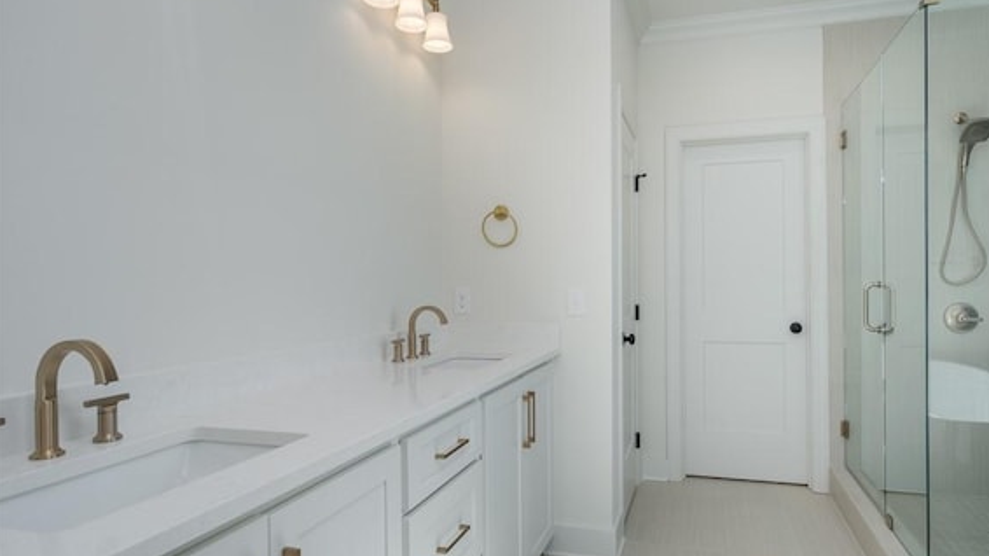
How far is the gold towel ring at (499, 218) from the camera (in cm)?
242.1
